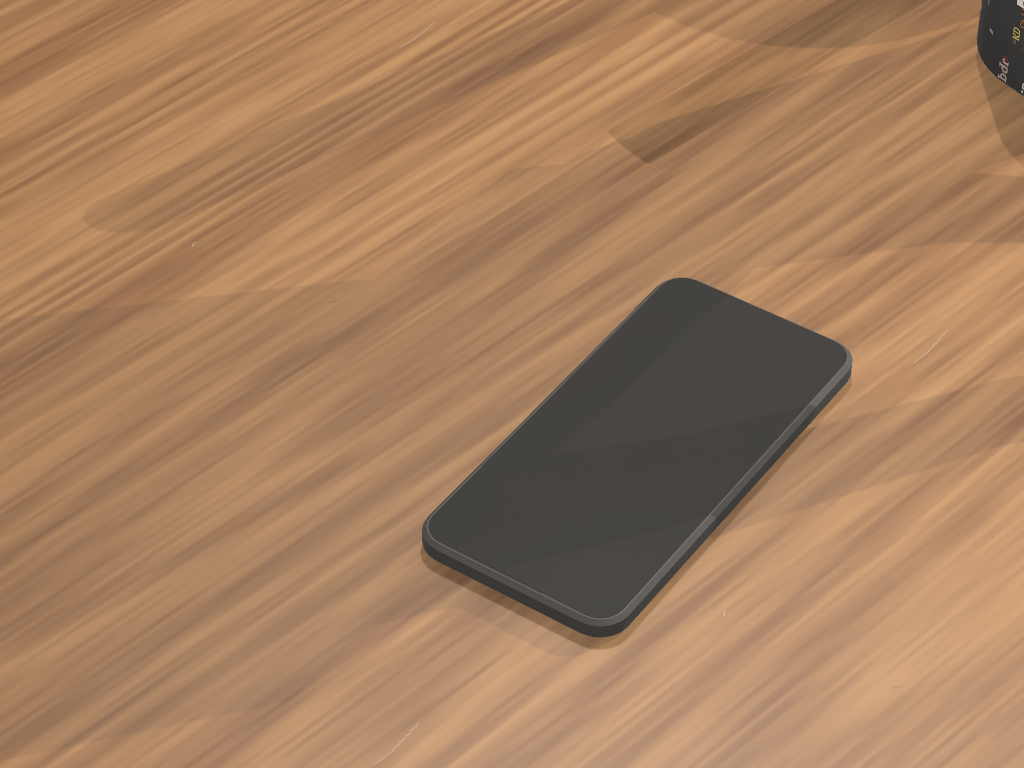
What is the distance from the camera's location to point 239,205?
3.682 ft

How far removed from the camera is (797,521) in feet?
3.303

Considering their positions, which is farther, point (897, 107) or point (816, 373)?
point (897, 107)

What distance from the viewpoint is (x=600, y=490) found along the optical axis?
100.5 cm

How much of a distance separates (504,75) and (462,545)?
0.836 feet

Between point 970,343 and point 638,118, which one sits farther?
point 638,118

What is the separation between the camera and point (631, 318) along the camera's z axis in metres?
1.066

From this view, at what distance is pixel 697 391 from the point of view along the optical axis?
103.9 centimetres

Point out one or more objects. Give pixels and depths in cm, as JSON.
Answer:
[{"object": "phone", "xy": [637, 456], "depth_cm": 101.7}]

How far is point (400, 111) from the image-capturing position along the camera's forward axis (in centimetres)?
116.3

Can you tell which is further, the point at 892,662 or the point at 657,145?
the point at 657,145

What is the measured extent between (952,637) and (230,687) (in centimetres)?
22.2

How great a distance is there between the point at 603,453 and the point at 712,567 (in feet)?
0.181

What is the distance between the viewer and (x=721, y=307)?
1.070 metres

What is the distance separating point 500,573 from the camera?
978mm

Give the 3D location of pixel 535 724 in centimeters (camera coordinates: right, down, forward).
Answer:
(0.7, 10.2, 94.3)

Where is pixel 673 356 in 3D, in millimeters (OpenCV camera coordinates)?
(54, -9, 1052)

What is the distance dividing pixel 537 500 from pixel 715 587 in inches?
2.51
